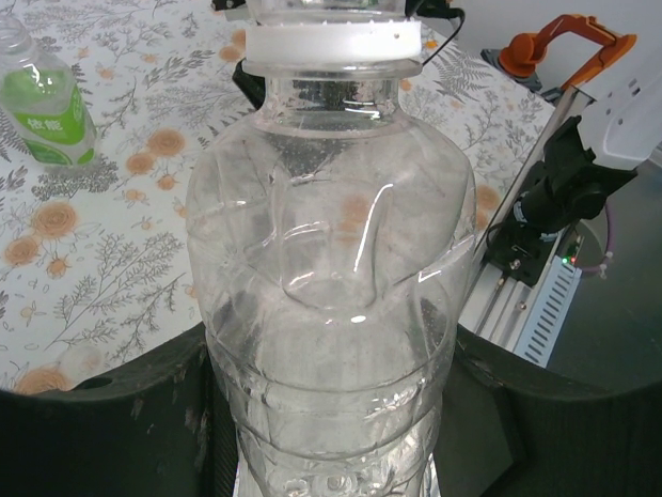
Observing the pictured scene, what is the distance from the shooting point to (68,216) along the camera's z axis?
428mm

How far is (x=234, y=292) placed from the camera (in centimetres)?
8.8

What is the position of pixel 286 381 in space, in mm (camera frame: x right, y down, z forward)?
(-9, 28, 87)

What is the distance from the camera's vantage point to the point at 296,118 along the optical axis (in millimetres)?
84

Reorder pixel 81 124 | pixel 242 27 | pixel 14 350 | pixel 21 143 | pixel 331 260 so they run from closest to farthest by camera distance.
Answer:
pixel 331 260 < pixel 14 350 < pixel 81 124 < pixel 21 143 < pixel 242 27

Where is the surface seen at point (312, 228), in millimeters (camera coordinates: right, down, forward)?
(-4, -4, 84)

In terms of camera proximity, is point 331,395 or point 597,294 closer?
point 331,395

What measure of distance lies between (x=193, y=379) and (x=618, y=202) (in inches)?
27.44

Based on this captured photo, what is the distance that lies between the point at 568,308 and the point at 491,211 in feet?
0.496

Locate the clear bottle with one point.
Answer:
(334, 262)

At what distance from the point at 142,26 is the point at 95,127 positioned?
18.6cm

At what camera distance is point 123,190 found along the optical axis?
45.4 cm

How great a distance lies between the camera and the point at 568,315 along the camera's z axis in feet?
1.644

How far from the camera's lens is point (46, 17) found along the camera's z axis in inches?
21.29

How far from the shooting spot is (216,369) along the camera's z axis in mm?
97

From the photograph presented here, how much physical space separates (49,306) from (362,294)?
0.407m

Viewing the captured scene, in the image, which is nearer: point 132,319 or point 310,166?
point 310,166

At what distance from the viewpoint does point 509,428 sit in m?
0.070
